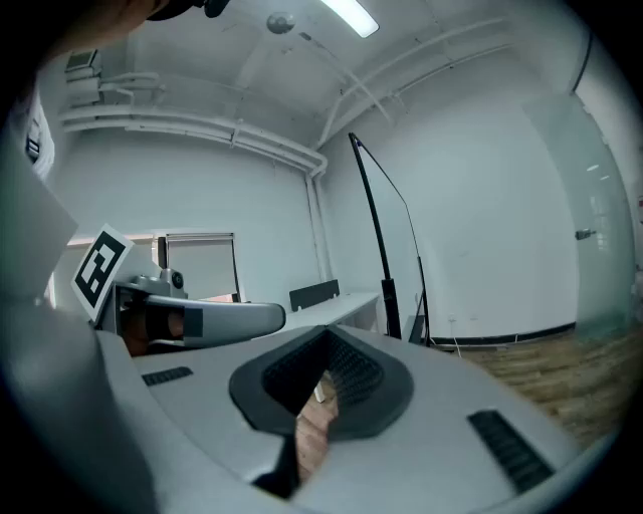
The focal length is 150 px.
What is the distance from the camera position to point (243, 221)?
1647 millimetres

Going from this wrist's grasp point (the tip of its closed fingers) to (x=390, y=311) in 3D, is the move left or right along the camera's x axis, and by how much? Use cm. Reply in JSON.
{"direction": "right", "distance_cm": 20.8}

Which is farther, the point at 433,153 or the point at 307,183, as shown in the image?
the point at 307,183

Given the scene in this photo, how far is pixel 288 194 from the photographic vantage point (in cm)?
210.0

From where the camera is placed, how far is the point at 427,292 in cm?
155.6

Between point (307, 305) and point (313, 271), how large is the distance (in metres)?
0.529

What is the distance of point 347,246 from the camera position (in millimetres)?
2294

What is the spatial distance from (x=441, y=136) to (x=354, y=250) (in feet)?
6.178

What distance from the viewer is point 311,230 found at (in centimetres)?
226.2

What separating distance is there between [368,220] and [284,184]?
1.323m

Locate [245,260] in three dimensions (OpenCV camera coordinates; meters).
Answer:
(-0.893, 0.075, 1.604)

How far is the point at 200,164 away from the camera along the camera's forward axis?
1.358 m

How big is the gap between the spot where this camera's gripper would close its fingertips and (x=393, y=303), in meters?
0.394

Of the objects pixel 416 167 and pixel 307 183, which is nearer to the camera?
pixel 416 167

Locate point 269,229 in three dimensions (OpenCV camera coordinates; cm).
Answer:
(-69.1, -31.2, 184.1)

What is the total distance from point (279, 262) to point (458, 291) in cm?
212.4

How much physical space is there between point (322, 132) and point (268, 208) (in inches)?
63.78

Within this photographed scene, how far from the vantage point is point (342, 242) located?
234.3 centimetres

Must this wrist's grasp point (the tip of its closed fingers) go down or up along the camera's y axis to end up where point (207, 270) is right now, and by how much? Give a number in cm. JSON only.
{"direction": "down", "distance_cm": 12.5}

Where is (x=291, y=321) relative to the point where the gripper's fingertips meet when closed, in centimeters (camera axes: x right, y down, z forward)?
(-30.9, 61.1, 127.8)

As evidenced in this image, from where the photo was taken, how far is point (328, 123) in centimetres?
168.8

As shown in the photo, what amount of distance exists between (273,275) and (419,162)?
224.4 centimetres

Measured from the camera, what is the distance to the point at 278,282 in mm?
1804

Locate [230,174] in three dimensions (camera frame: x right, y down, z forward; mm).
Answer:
(-1177, -1004, 1594)

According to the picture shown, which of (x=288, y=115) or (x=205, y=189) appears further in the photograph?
(x=288, y=115)
